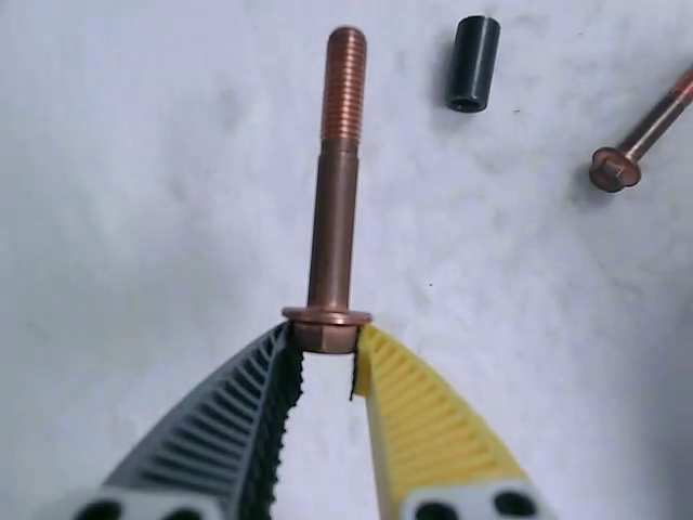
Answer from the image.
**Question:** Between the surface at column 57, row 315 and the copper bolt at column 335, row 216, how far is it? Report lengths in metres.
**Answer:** 0.163 metres

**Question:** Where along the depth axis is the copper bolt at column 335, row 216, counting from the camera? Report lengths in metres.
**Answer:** 0.120 metres

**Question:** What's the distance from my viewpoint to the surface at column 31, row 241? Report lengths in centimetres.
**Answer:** 22.0 centimetres

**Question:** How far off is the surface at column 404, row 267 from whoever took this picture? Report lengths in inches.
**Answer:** 8.2 inches

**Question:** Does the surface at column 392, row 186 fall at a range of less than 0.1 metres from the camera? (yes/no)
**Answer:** no

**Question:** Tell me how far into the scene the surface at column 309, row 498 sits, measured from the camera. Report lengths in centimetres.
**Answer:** 20.8 centimetres

